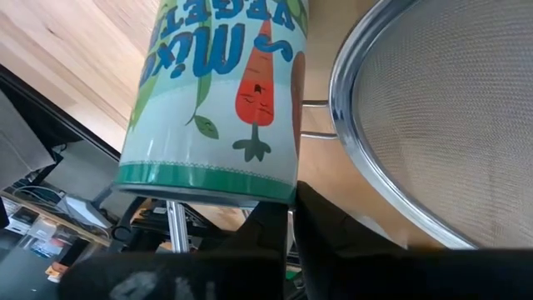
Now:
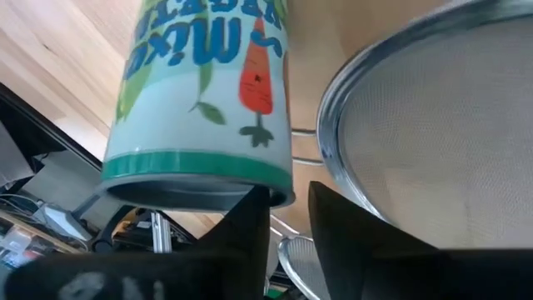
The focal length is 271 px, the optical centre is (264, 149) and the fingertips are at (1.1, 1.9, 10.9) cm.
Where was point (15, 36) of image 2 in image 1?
[21, 23]
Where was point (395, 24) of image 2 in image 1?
out of view
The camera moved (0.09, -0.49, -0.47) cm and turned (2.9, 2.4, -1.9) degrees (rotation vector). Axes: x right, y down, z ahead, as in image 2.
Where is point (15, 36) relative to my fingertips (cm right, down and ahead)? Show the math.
In image 1: (21, 23)
Lens distortion: small
Without the rotation = (21, 23) rotated by (-2.9, -2.4, 1.9) degrees = (10, 27)
Shift in y = 27 − 36 = -9 px, too small to triangulate
Depth ≈ 20.1 cm
Right of the camera ≈ -18.6 cm
Down from the camera ≈ -8.5 cm
From the fingertips = (right, down, depth) − fingertips = (-18.6, -8.5, 20.1) − (1.1, 1.9, 10.9) = (-19.7, -10.4, 9.2) cm
Would closing now pinch that exact spot? no
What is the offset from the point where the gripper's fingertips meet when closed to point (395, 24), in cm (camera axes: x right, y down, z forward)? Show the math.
In image 1: out of view, so can't triangulate
Depth ≈ 10.8 cm
Right of the camera = (x − centre x) × depth / focal length = (395 − 264) × 10.8 / 271 = 5.2 cm
Down from the camera = (y − centre y) × depth / focal length = (24 − 149) × 10.8 / 271 = -5.0 cm
From the fingertips = (right, down, depth) − fingertips = (5.2, -5.0, 10.8) − (1.1, 1.9, 10.9) = (4.1, -6.9, -0.1) cm
Would closing now pinch that exact spot? no
